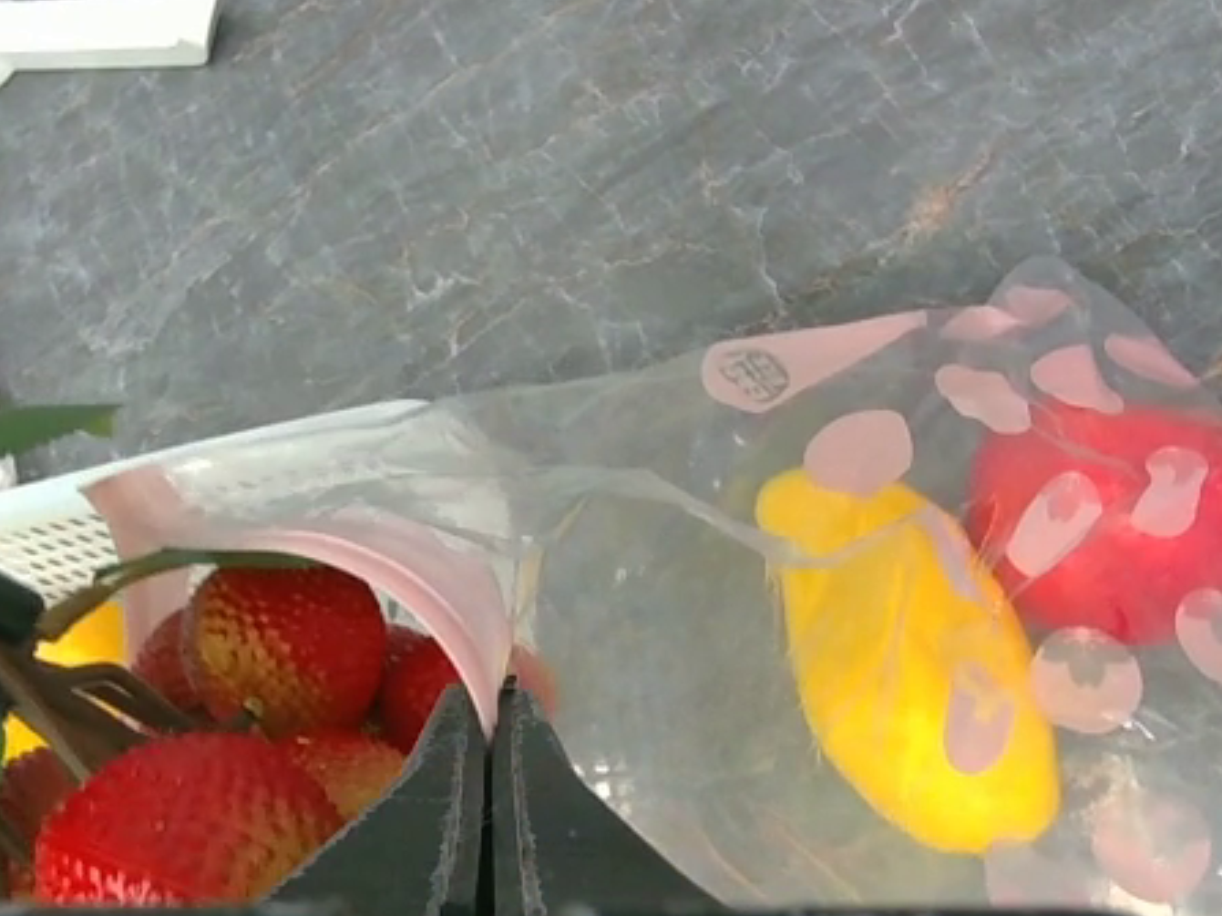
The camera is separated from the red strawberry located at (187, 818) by 128 millimeters.
